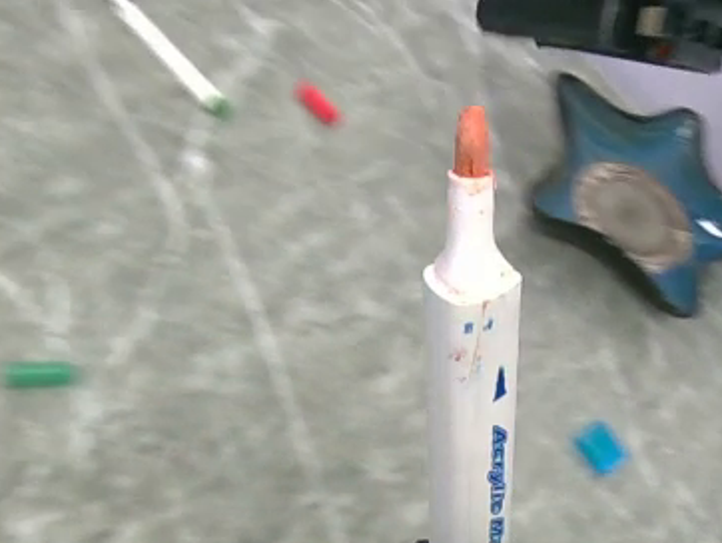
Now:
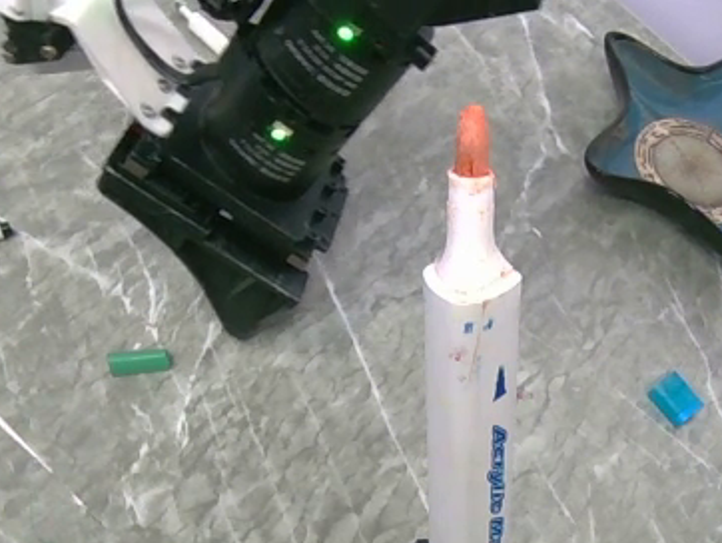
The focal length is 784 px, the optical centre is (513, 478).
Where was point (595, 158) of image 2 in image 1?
[536, 196]
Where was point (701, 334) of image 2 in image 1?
[628, 383]
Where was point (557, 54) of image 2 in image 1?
[505, 87]
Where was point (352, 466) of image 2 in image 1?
[265, 500]
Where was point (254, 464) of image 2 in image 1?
[158, 492]
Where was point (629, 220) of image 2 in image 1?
[564, 262]
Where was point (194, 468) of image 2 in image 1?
[91, 493]
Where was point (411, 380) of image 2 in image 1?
[335, 412]
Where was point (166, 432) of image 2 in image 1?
[62, 453]
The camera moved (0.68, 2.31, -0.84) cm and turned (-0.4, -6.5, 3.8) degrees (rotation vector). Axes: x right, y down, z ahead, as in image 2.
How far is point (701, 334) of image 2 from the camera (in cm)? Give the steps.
Match in image 1: (628, 383)
Lens distortion: small
Corrected for the turn = (628, 383) rotated by (0.4, 6.5, -3.8) degrees = (714, 365)
Disparity in y = 365 − 334 = 31 px
Pixels from centre = 365 − 478 = -113 px
Depth = (focal length × move down − pixels from centre × move ahead) ÷ disparity = (784 × 2.31 − (-113) × (-0.84)) ÷ 31 = (1811.04 − 94.92) ÷ 31 = 1716.12 ÷ 31 = 55.4 cm
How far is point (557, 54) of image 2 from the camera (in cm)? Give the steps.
Match in image 1: (505, 87)
Lens distortion: small
Corrected for the turn = (505, 87) rotated by (0.4, 6.5, -3.8) degrees = (568, 77)
Disparity in y = 77 − 54 = 23 px
Pixels from centre = 77 − 478 = -401 px
Depth = (focal length × move down − pixels from centre × move ahead) ÷ disparity = (784 × 2.31 − (-401) × (-0.84)) ÷ 23 = (1811.04 − 336.84) ÷ 23 = 1474.2 ÷ 23 = 64.1 cm
